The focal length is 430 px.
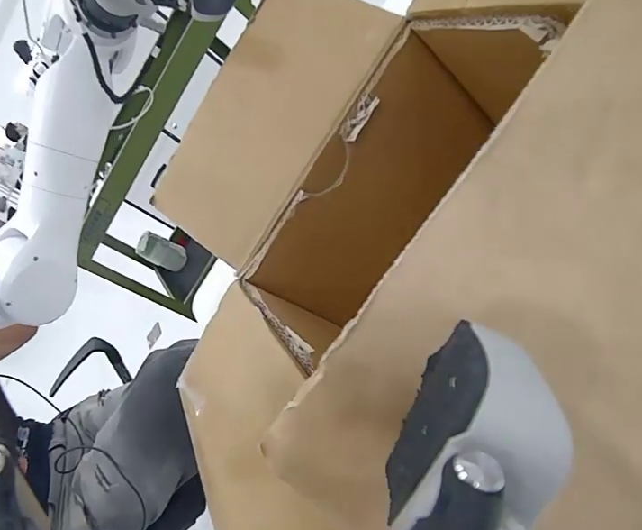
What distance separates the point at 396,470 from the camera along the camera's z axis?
0.092m

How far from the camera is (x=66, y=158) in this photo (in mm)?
452

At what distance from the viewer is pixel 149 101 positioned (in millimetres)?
819

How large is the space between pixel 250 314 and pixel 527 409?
0.261 meters

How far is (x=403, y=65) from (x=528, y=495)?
33.1 cm

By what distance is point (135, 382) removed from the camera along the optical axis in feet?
2.348

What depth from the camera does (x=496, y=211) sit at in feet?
0.462

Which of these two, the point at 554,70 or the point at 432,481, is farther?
the point at 554,70

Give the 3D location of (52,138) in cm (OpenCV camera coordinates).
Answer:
(-29.3, -14.3, 43.9)

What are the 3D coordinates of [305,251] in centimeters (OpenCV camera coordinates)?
(-1.6, -1.1, 37.4)

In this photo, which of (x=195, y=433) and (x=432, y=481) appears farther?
(x=195, y=433)

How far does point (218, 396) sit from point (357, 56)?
0.278 metres

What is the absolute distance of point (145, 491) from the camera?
0.688 m

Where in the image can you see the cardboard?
[610,229]

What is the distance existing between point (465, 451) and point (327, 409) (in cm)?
7.4

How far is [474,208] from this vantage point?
0.142m

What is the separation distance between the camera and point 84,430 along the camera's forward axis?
0.782 meters

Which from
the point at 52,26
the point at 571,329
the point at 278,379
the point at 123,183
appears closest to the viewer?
the point at 571,329
